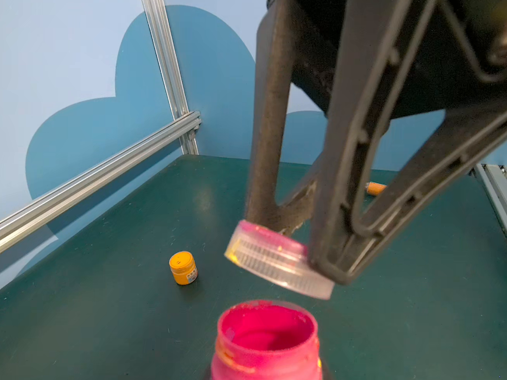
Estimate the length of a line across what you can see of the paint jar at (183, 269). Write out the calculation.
Actual size ~ 4.3 cm
Edge pixels: (178, 252), (188, 283)
Size in pixels = sqrt((188 - 178)**2 + (283 - 252)**2) = 33 px
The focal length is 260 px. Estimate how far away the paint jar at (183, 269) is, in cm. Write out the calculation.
Distance = focal length * actual size / size in pixels = 260 * 4.3 / 33 = 33.9 cm
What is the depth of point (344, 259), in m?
0.077
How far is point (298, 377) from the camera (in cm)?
6.4
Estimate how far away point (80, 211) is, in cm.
49.2
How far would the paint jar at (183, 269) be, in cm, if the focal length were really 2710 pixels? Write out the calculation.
Distance = focal length * actual size / size in pixels = 2710 * 4.3 / 33 = 353.1 cm
